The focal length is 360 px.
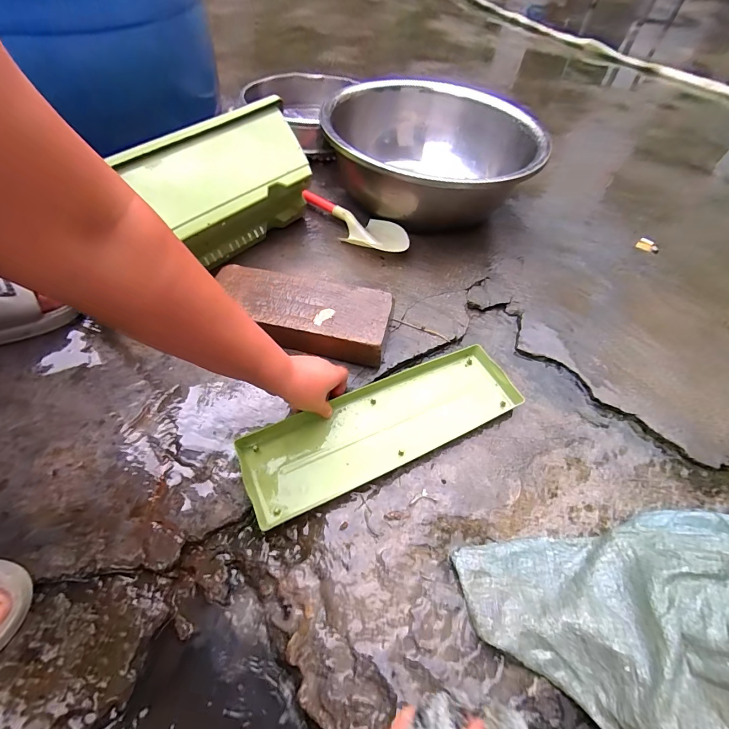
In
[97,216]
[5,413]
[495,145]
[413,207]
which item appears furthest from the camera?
[495,145]

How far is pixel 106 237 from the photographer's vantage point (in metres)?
0.257

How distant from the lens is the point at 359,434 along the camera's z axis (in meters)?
0.529

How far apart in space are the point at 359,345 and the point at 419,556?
28.9cm

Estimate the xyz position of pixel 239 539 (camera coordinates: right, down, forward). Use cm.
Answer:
(-16.2, 22.6, 47.0)

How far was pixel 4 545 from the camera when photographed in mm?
417

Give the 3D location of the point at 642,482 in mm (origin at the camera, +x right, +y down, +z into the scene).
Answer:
(385, 164, 503)

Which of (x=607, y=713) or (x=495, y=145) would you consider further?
(x=495, y=145)

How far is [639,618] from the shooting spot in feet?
1.200

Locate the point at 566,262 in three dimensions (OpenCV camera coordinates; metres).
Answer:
(0.430, -0.218, 0.776)

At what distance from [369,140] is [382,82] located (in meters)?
0.128

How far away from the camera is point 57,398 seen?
1.692 feet

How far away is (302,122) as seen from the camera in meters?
0.868

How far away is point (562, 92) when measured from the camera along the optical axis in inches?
53.15

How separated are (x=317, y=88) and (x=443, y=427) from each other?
1057mm

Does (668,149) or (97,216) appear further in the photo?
(668,149)

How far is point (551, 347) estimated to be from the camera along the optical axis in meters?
0.629

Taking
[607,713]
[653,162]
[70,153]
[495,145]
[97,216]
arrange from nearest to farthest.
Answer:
[70,153] → [97,216] → [607,713] → [495,145] → [653,162]

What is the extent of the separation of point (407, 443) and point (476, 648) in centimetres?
24.0

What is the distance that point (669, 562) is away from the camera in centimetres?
37.4

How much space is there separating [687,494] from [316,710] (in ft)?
1.753

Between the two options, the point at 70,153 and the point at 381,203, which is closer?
the point at 70,153

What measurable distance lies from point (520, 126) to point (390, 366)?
637 millimetres
